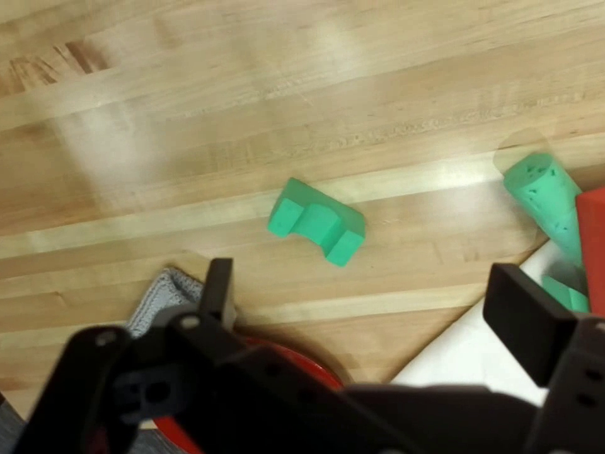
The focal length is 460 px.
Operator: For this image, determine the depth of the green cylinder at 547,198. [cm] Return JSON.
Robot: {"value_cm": 34.5}
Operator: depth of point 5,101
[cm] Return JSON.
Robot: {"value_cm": 38.7}
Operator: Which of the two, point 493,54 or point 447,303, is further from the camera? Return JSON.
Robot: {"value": "point 447,303"}
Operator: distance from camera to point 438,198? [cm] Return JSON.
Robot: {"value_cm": 39.7}
